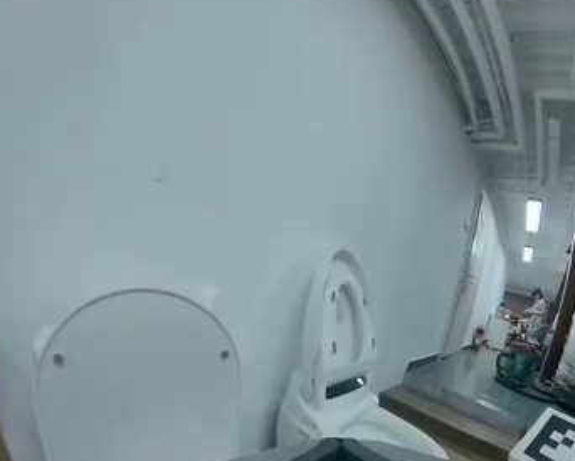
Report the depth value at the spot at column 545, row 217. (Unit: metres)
3.004 metres
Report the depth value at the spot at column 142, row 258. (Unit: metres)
0.621 metres
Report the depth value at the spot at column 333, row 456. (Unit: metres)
0.071 metres
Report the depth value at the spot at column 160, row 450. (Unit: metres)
0.326 metres
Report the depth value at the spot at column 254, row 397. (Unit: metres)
0.794 metres
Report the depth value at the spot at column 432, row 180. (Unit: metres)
1.644 metres
